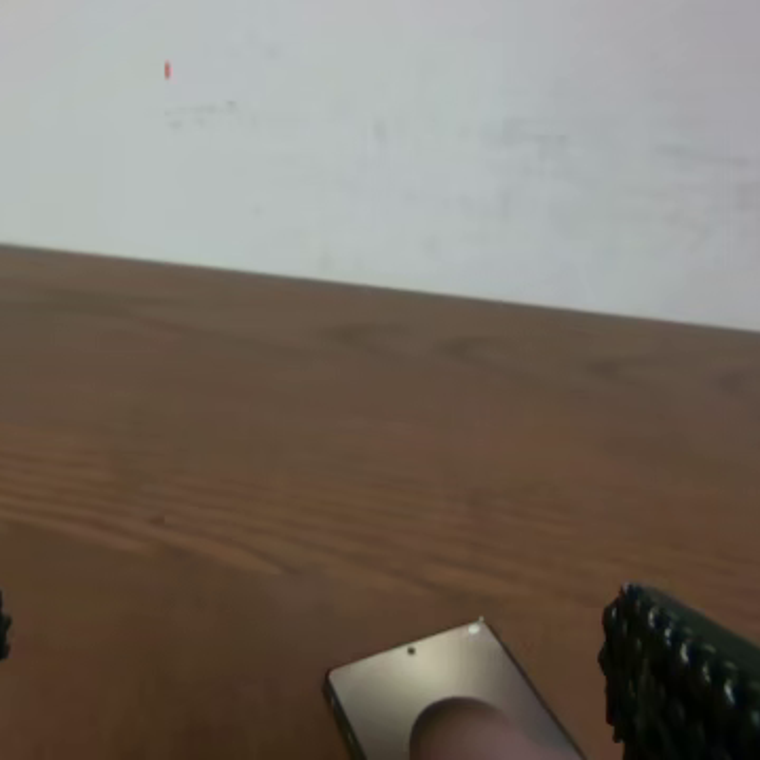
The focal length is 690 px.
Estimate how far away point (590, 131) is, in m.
0.536
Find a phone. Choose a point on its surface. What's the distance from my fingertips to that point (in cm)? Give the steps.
Where the fingertips would meet: at (298, 623), depth ≈ 9.5 cm
Phone: at (433, 699), depth ≈ 26.3 cm
Forward = object depth - fingertip depth = 26.3 - 9.5 = 16.8 cm
Right of the fingertips ≈ 5.0 cm
Down from the fingertips ≈ 8.9 cm
Total distance = √(forward² + right² + down²) = √(16.8² + 5.0² + 8.9²) = 19.7 cm
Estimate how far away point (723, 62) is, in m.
0.502
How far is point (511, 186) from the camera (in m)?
0.565
